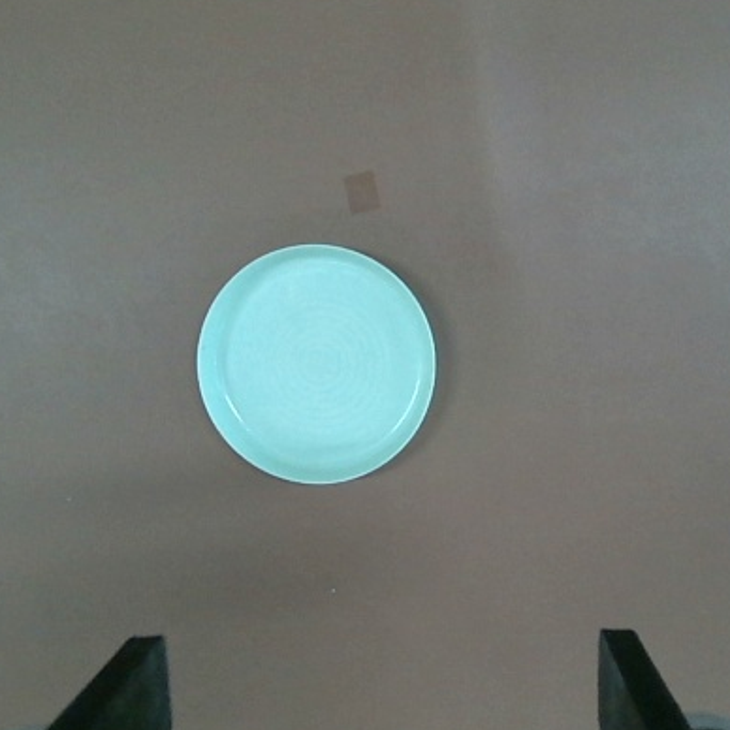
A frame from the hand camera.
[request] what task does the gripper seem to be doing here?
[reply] Possibly approaching a plate to pick it up
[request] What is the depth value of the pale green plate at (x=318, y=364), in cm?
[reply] roughly 57 cm
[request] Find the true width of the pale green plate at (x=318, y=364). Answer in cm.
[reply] roughly 19 cm
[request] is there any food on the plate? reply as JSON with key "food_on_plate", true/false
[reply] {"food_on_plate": false}
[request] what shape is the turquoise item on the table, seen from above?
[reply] Round
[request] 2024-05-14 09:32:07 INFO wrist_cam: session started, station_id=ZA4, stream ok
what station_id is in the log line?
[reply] ZA4
